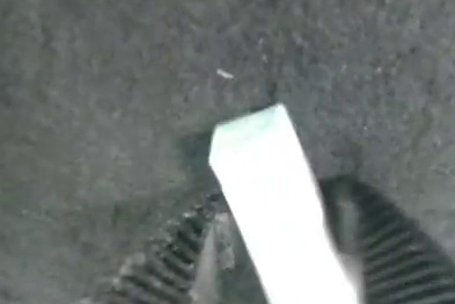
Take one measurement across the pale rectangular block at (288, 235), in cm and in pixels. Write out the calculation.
True size ≈ 1.8 cm
Edges: (248, 252), (326, 220)
Size in pixels = √((326 - 248)² + (252 - 220)²) = 84 px
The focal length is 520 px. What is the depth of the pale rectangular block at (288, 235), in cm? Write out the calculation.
Distance = focal length · true size / size in pixels = 520 · 1.8 / 84 = 11.1 cm
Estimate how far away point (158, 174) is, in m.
0.121
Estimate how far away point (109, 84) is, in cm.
11.1
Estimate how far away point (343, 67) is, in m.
0.113
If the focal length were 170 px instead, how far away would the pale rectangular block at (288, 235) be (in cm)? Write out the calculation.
Distance = focal length · true size / size in pixels = 170 · 1.8 / 84 = 3.6 cm
